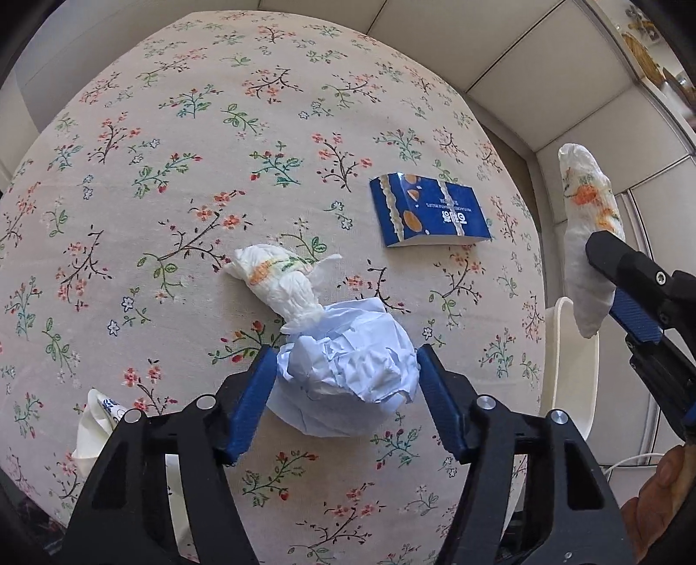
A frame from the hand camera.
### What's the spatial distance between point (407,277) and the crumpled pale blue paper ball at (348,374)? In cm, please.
That's roughly 10.8 centimeters.

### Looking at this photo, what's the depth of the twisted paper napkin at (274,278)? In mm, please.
Estimated at 132 millimeters.

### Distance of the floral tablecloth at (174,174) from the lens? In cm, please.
Depth: 14.7 centimeters.

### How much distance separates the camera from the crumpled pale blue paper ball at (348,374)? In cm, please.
The crumpled pale blue paper ball at (348,374) sits about 10.2 centimeters away.

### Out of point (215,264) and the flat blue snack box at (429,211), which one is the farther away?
It would be the flat blue snack box at (429,211).

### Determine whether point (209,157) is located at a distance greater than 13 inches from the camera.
No.

